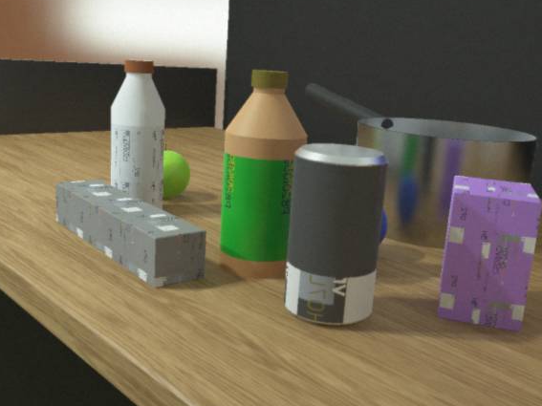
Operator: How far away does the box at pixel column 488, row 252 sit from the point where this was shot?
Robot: The camera's distance to the box at pixel column 488, row 252 comes out to 0.438 m.
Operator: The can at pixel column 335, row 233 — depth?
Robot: The estimated depth of the can at pixel column 335, row 233 from the camera is 0.411 m.
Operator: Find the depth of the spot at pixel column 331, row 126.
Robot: The spot at pixel column 331, row 126 has a depth from the camera of 1.267 m.
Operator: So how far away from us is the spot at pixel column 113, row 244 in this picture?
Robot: The camera sees the spot at pixel column 113, row 244 at a depth of 0.532 m.
